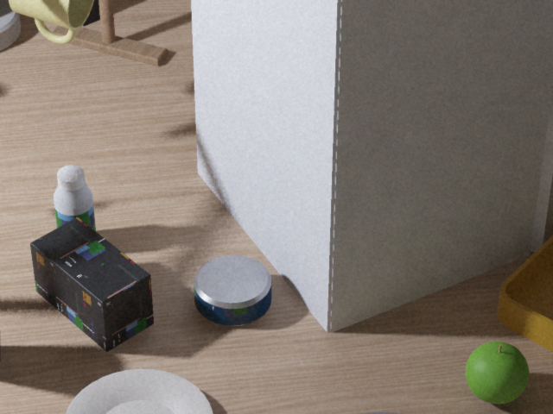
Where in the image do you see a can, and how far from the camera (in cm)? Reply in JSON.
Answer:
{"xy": [232, 290], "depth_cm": 175.7}

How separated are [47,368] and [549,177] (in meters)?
0.581

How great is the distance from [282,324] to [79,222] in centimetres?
25.0

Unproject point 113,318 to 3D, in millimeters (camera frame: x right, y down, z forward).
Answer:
(-172, 118, 1712)

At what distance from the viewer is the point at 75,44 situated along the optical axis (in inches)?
85.39

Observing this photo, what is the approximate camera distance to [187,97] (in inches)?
82.05

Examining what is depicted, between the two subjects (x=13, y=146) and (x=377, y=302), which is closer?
(x=377, y=302)

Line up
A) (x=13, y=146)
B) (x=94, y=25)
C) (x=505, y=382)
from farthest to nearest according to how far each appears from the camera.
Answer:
(x=94, y=25)
(x=13, y=146)
(x=505, y=382)

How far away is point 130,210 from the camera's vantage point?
191.2 centimetres

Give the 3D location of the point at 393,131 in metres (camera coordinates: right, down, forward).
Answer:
(0.117, -0.075, 1.619)

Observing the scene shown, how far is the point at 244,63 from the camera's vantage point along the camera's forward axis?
1727 mm

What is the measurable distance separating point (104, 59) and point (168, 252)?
1.301ft

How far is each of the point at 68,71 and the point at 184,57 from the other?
0.504 feet

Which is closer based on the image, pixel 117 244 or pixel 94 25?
pixel 117 244

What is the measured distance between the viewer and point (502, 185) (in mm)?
1754

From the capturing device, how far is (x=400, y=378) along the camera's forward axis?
5.598 feet

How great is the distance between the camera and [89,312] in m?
1.722

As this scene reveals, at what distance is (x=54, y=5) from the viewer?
6.117 feet
